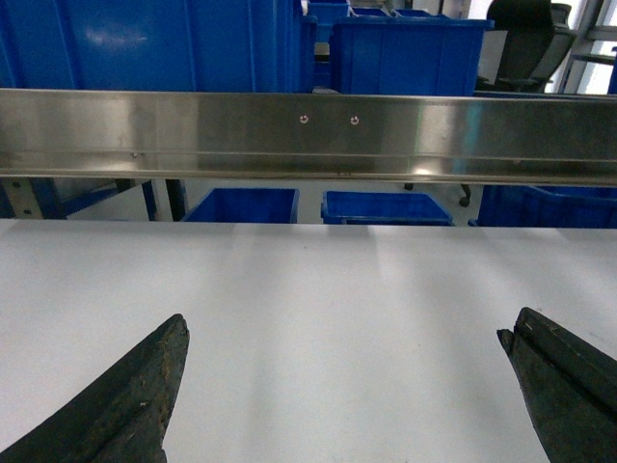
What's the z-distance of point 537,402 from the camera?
8.9 centimeters
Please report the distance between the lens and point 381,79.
91.1 centimeters
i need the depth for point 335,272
45.6 centimeters
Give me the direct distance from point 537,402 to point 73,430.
9.4 centimeters
